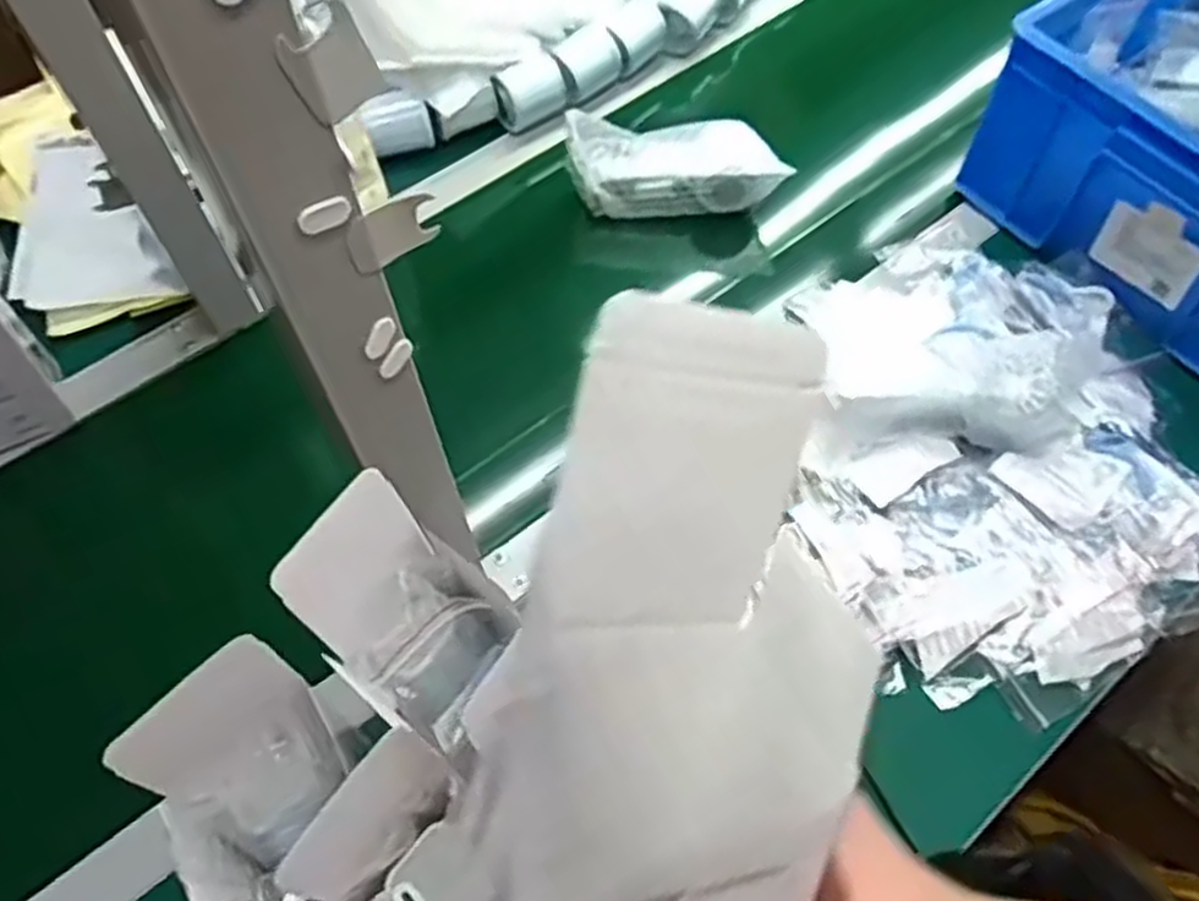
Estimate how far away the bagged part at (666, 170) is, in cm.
78.1
